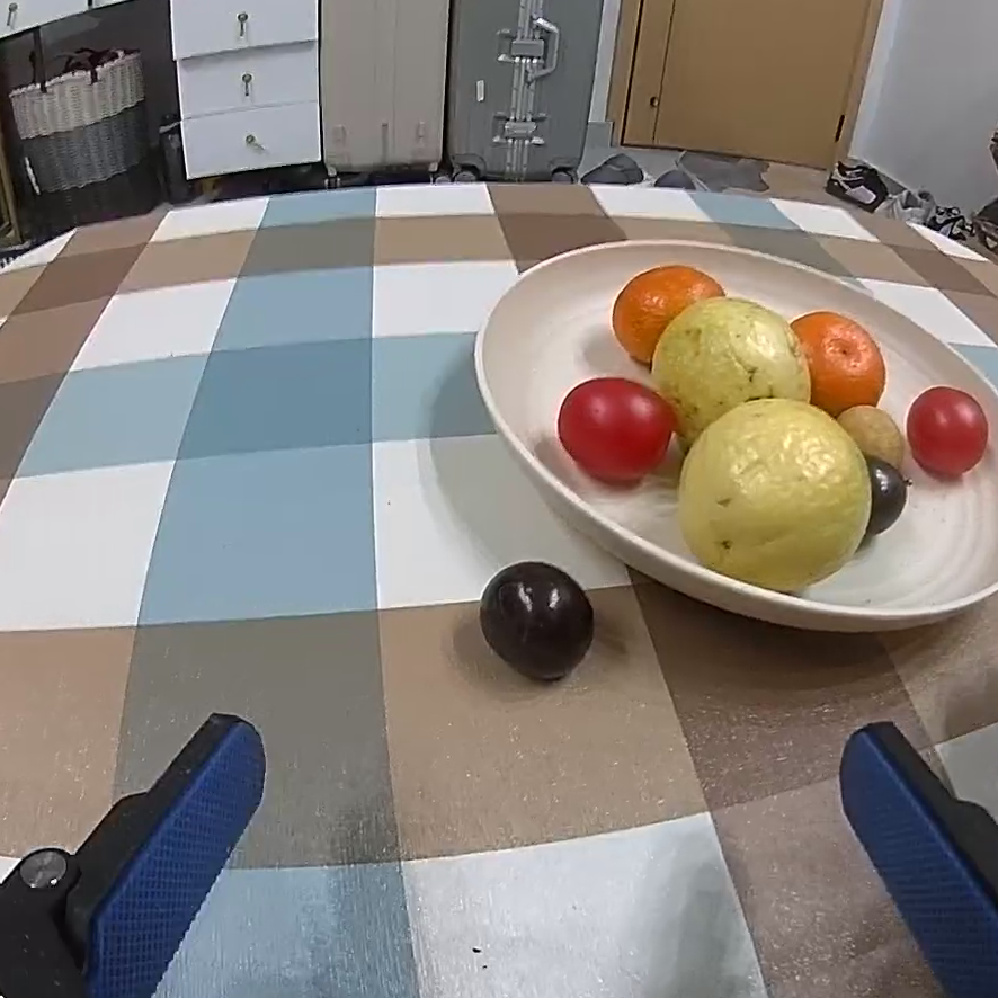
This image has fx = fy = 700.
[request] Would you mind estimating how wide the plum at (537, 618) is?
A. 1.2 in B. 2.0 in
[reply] A
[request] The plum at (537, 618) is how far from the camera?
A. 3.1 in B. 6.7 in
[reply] B
